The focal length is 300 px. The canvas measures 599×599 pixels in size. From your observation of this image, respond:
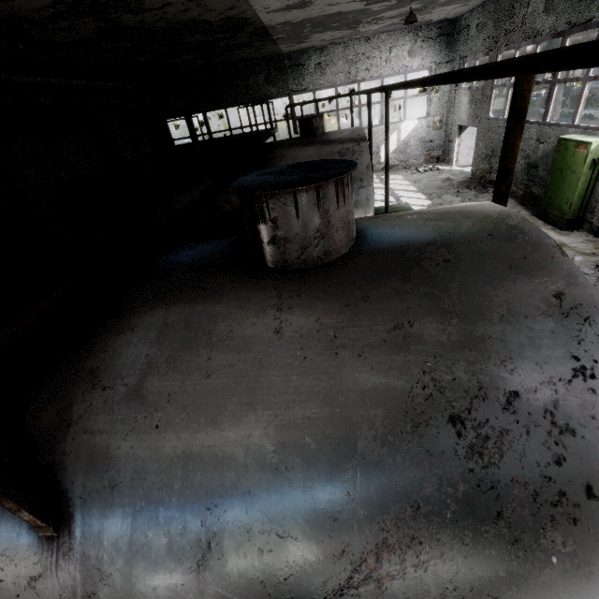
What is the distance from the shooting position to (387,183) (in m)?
8.12

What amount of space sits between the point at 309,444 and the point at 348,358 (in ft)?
1.36

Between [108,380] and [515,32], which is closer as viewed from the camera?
[108,380]

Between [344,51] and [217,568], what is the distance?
2130 cm

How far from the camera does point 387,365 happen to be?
1.38 m

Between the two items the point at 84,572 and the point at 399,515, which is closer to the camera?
the point at 399,515

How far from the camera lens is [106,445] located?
4.75 feet

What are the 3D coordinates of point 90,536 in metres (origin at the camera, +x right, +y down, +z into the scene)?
(-0.97, 1.09, 1.38)

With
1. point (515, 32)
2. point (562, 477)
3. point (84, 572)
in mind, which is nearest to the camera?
point (562, 477)

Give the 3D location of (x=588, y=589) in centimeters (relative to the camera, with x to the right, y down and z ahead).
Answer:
(108, 109, 112)

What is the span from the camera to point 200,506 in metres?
1.33

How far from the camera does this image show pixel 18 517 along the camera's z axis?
1.32 meters

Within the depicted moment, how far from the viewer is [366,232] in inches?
79.0

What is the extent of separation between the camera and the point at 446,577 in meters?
1.18

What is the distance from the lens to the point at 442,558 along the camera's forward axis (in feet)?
3.88

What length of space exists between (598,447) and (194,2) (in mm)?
10370

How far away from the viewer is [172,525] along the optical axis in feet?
4.39

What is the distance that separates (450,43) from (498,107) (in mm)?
5369

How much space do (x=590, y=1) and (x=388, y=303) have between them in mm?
12745

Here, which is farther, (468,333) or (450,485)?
(468,333)

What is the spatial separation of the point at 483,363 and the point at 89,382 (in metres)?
1.94

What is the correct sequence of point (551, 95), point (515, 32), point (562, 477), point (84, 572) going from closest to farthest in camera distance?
point (562, 477) < point (84, 572) < point (551, 95) < point (515, 32)

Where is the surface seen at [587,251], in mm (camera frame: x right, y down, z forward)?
(7800, -1306, 8117)
